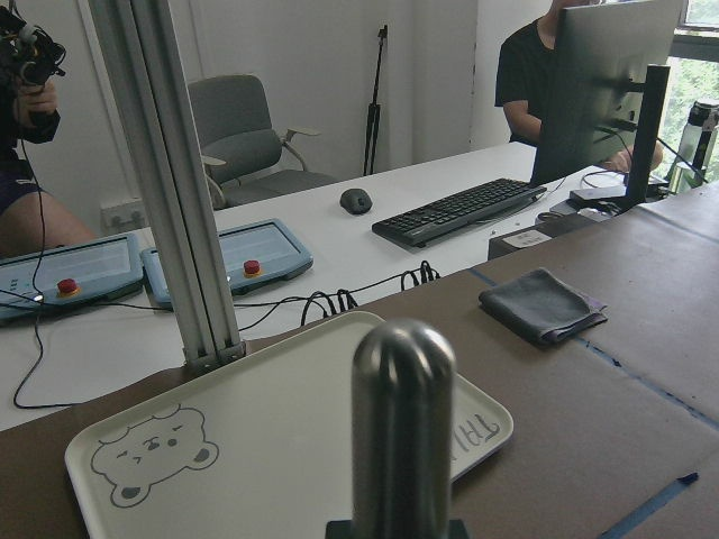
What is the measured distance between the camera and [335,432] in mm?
526

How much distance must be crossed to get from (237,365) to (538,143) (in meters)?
0.694

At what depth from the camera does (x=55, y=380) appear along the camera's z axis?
0.721 metres

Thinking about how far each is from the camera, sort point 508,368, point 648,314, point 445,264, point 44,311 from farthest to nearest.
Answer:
point 445,264 → point 44,311 → point 648,314 → point 508,368

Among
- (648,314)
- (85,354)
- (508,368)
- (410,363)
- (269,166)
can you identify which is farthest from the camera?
(269,166)

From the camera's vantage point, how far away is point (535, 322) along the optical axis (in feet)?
2.145

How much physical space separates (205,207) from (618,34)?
88.6 cm

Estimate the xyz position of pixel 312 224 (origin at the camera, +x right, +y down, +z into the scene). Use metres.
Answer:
(-0.110, -0.113, 1.219)

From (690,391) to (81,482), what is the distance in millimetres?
620

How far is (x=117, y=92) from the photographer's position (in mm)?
460

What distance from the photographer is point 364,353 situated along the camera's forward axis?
4.17 inches

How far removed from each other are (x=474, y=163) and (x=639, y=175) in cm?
52.5

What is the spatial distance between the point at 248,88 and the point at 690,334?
7.218 feet

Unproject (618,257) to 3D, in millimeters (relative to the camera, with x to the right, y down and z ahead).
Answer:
(405, -23, 819)

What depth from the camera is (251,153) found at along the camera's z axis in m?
2.403

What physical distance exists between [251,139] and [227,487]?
214.4 cm

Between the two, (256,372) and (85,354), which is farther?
(85,354)

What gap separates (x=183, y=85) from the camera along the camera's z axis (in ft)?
1.577

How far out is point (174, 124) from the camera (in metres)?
0.490

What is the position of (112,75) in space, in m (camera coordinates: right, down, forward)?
(-0.214, -0.171, 0.453)

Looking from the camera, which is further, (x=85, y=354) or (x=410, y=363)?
(x=85, y=354)

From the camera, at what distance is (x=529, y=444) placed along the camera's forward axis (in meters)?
0.507

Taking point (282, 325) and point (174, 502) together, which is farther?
point (282, 325)
